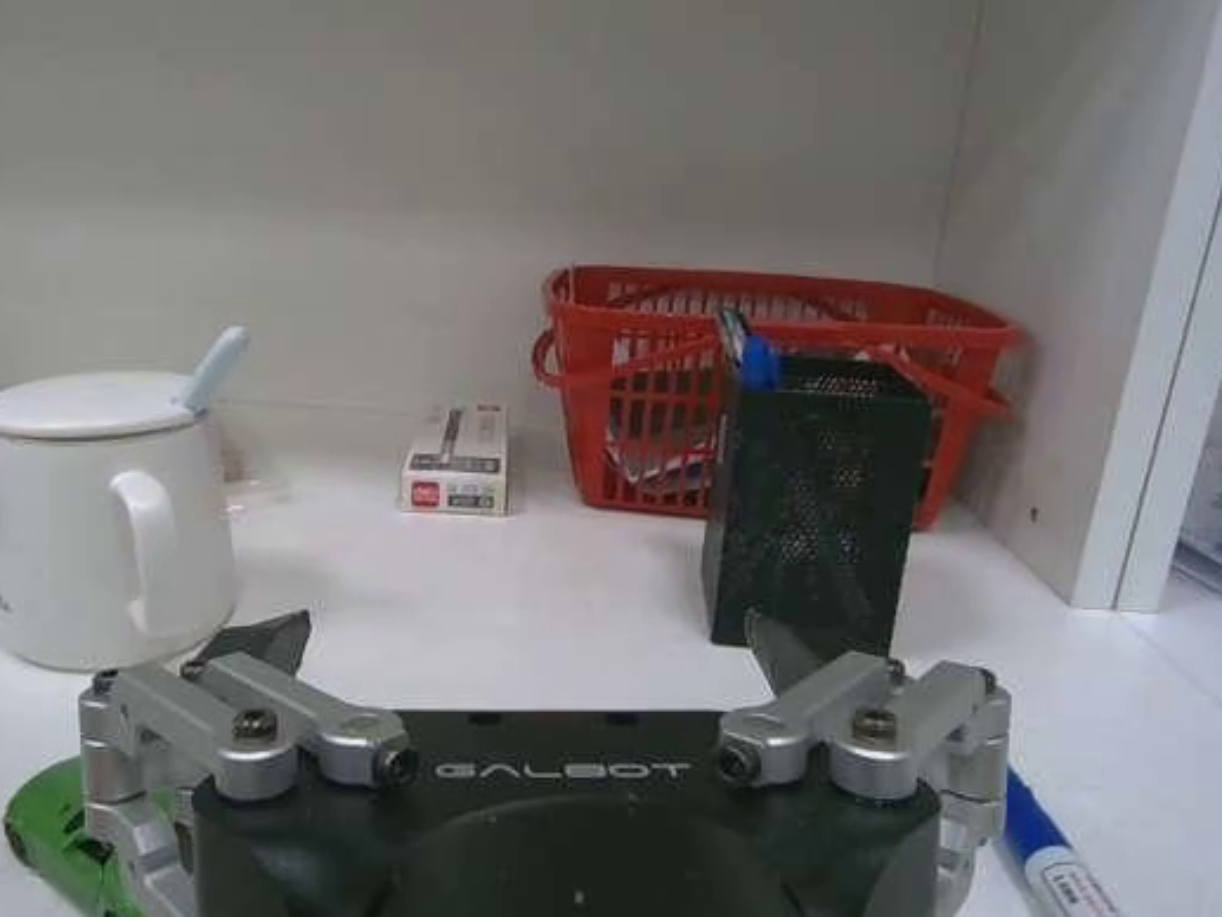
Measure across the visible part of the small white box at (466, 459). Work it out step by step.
Actual size ≈ 5.6 cm
Endpoints: (407, 459), (507, 459)
Apparent size = 507 − 407 = 100 px
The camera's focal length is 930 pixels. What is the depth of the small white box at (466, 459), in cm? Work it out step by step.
Depth = focal length × actual size ÷ apparent size = 930 × 5.6 ÷ 100 = 52.1 cm
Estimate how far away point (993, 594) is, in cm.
43.4
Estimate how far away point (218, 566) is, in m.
0.37
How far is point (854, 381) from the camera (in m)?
0.41
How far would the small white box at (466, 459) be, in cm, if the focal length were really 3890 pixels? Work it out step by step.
Depth = focal length × actual size ÷ apparent size = 3890 × 5.6 ÷ 100 = 217.8 cm
